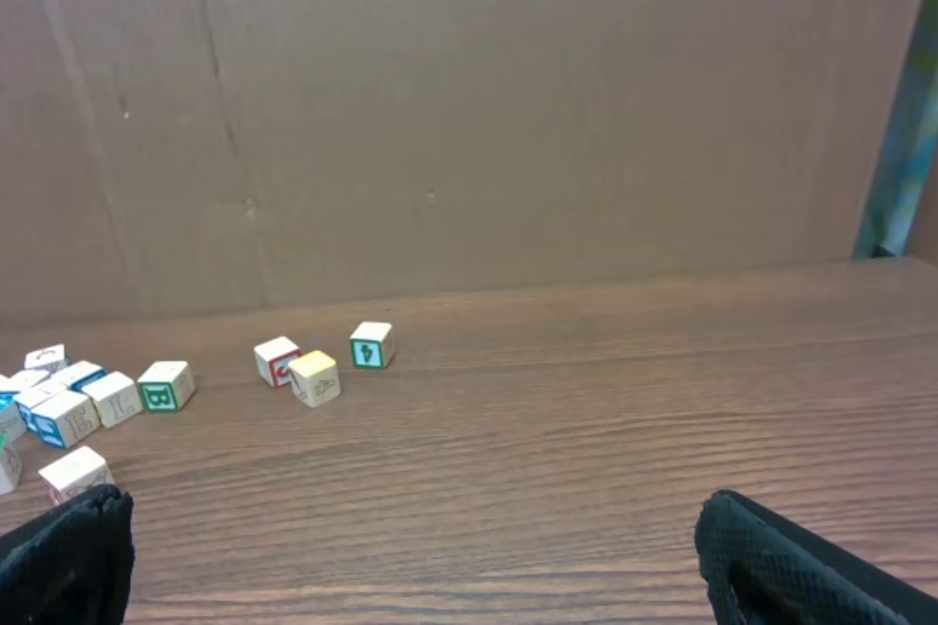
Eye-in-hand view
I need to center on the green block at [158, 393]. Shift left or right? Left.
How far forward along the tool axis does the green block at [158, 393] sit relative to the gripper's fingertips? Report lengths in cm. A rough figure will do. 32 centimeters.
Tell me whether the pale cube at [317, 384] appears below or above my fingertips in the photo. Above.
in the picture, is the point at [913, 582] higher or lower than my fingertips Lower.
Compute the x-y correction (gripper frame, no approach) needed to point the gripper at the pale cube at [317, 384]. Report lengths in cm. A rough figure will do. 9 centimeters left, then 17 centimeters down.
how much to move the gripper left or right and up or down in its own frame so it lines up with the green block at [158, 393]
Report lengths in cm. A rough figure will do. 22 centimeters left, then 18 centimeters down.
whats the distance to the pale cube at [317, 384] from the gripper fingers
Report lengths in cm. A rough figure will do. 37 centimeters.
